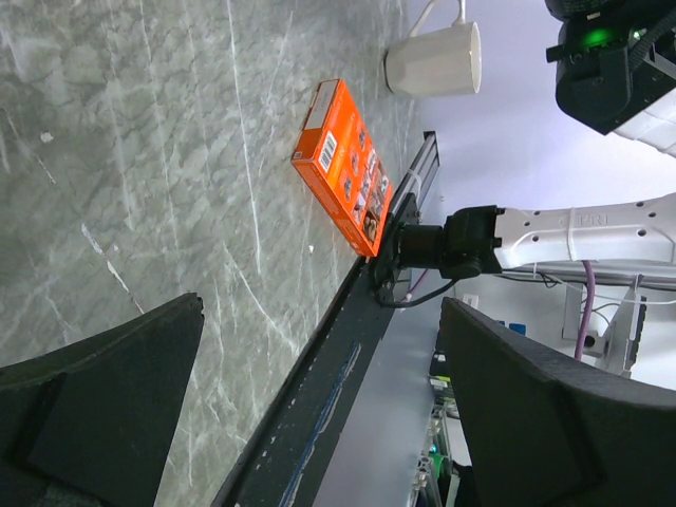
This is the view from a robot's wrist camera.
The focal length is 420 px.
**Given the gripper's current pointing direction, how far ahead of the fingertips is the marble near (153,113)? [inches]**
5.1 inches

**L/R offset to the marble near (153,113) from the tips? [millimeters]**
left 100 millimeters

